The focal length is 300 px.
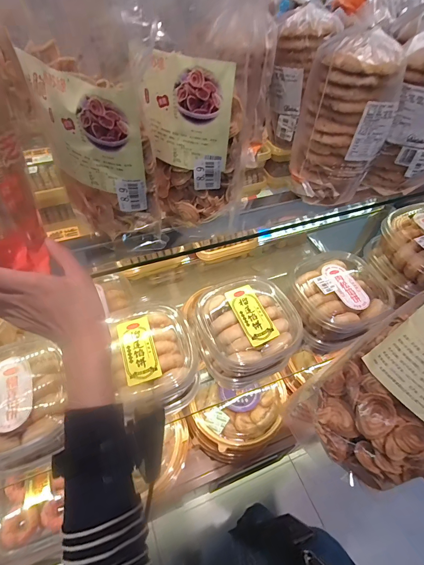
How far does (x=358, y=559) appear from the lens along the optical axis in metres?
1.04

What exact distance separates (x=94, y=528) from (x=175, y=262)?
1.842 ft

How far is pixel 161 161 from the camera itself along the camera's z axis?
1.148 ft

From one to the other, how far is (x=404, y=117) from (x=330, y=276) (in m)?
0.27

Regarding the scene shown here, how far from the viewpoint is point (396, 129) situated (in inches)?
16.39

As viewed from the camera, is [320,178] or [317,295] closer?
[320,178]

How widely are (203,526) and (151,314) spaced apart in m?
1.08

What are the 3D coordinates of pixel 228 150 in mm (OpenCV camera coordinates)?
(17, -138, 317)

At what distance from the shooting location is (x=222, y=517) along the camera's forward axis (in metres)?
1.17

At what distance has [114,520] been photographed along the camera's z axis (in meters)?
0.28

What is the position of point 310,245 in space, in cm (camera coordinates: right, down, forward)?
(46.5, -17.2, 143.1)

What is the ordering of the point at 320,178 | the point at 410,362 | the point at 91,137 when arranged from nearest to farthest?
1. the point at 410,362
2. the point at 91,137
3. the point at 320,178

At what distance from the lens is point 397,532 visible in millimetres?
999

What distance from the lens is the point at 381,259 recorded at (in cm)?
62.4

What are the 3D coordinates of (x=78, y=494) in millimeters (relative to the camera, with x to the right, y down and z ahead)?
(-123, 195, 281)

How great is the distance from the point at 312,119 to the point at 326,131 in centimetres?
2.5

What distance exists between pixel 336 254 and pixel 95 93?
52.8 centimetres

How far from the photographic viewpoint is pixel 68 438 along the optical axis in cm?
29.1

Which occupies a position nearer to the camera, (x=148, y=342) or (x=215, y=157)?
(x=215, y=157)

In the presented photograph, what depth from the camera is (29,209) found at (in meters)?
0.34

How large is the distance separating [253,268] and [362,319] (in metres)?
0.77

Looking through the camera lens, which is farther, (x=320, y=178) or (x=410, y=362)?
(x=320, y=178)

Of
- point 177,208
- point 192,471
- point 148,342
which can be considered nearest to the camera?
point 177,208
